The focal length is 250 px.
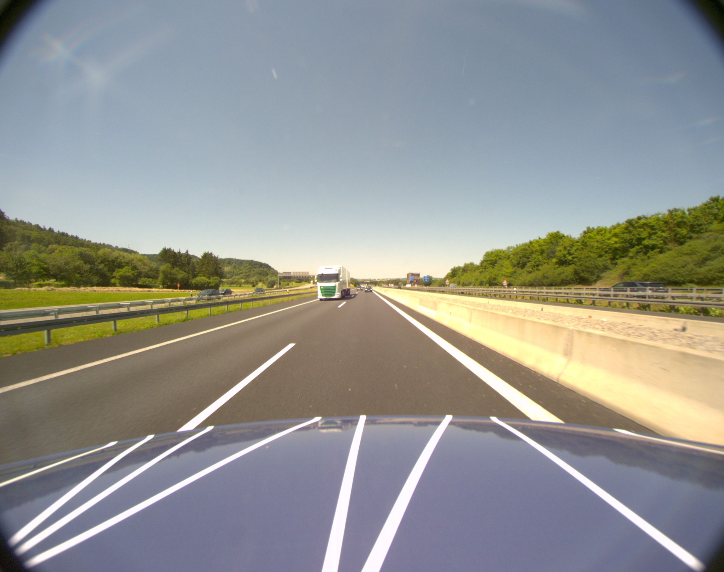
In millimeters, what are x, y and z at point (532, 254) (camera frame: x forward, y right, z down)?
(67193, 44588, -9049)

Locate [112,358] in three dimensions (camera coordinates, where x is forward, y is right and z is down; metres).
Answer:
(6.52, -6.43, 1.79)

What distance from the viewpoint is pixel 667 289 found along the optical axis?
17.7 metres

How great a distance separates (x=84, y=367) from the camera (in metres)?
5.76

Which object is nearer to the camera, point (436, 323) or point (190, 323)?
point (436, 323)

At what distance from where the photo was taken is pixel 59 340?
8.99 m

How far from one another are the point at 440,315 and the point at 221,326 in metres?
9.61

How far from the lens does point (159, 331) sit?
10.5 meters

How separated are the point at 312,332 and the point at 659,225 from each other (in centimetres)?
5724

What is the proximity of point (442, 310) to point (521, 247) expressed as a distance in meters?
74.4

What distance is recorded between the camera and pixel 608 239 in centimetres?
4617

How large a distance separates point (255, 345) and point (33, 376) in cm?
427

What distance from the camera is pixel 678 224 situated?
3689 centimetres

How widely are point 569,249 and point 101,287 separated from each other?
103322mm

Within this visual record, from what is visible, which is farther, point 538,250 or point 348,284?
point 538,250

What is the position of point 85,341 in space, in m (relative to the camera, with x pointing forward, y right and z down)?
(8.93, -9.75, 1.85)

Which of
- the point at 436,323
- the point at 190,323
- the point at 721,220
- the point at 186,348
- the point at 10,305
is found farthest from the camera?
the point at 721,220

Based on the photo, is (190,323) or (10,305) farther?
(10,305)

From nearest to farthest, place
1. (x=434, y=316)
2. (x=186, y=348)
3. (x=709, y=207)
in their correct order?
(x=186, y=348), (x=434, y=316), (x=709, y=207)

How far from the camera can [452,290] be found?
2123 inches

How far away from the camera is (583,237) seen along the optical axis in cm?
5079

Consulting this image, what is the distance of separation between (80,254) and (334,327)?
90064mm

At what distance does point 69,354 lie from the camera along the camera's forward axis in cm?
711
